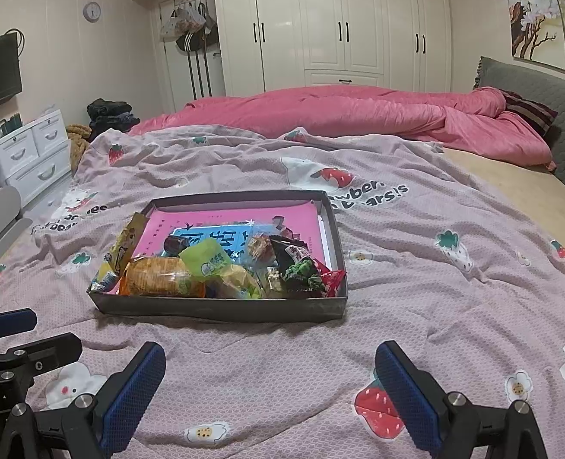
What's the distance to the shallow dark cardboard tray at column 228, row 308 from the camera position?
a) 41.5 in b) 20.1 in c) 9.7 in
c) 9.7 in
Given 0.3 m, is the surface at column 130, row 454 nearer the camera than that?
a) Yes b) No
a) Yes
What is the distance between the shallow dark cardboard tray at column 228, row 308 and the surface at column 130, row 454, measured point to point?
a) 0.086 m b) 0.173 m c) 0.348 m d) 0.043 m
b) 0.173 m
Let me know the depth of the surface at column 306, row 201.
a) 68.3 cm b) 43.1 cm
b) 43.1 cm
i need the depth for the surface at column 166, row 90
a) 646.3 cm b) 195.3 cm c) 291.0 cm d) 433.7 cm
c) 291.0 cm
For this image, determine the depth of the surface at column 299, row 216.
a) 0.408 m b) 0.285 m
a) 0.408 m
